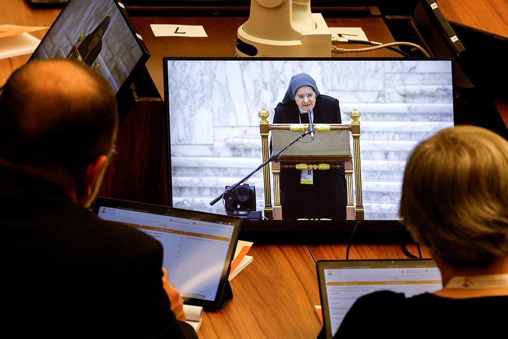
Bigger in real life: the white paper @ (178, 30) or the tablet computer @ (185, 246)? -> the tablet computer
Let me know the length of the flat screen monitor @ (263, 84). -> 53 centimetres
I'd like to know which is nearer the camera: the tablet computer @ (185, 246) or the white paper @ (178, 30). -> the tablet computer
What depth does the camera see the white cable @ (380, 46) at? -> 165 centimetres
